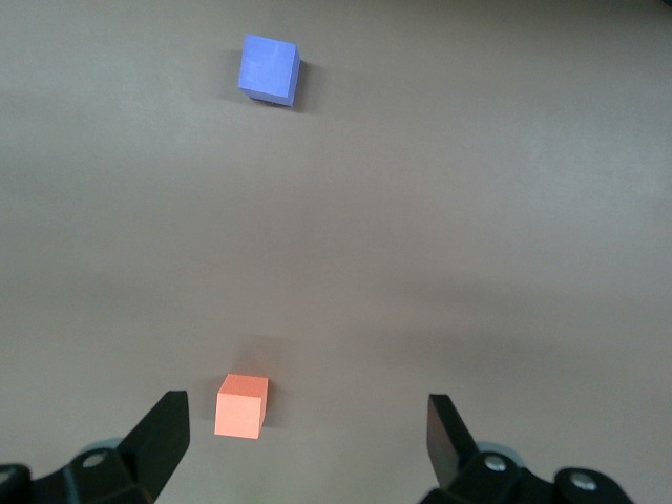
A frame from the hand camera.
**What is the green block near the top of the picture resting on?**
A grey surface, but the block is blue.

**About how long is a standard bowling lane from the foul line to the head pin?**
About 18 metres (60 feet)

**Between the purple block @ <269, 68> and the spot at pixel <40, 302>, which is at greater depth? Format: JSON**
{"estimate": "spot at pixel <40, 302>"}

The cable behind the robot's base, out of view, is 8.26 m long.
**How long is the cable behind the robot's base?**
The cable behind the robot's base is 8.26 m long.

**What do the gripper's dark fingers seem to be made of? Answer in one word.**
Plastic

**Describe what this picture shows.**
A blue block and an orange block sit apart on a plain grey surface, with two black gripper fingers reaching in from the bottom corners.

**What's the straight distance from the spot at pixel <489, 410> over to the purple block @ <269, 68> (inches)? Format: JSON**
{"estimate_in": 22.5}

